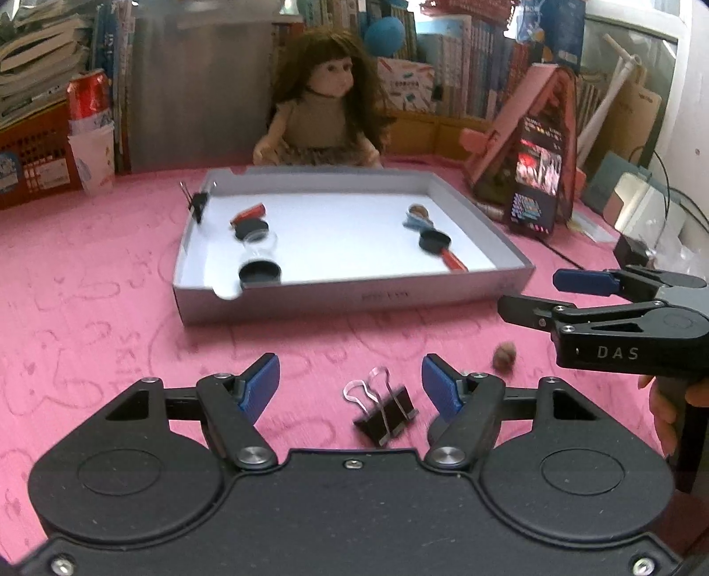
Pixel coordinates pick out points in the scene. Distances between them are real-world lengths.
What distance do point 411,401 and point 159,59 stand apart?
1.826 feet

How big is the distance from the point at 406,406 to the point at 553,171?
398mm

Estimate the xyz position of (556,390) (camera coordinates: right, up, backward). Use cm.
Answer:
(6.1, -3.3, -8.2)

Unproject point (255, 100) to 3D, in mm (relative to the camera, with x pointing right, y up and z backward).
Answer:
(-154, 281, -450)

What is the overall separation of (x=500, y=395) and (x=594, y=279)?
0.618ft

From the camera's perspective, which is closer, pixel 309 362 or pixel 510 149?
pixel 309 362

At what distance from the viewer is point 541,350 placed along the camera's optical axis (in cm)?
24.0

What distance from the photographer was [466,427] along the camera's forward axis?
0.230 ft

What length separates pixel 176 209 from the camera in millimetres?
346

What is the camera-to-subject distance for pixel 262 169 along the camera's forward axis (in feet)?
1.25

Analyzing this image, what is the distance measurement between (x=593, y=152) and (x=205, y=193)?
32.58 inches

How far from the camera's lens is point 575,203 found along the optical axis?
0.59 metres

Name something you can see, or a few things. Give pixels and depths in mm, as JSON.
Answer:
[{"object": "black metal binder clip", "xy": [384, 412], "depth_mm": 170}, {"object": "pink desk", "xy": [89, 284], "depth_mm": 227}]

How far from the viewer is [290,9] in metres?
0.40

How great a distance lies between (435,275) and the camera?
0.24 meters

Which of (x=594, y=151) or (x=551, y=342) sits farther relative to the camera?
(x=594, y=151)

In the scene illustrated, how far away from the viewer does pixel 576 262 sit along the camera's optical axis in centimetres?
37.6

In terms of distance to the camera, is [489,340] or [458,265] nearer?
[489,340]
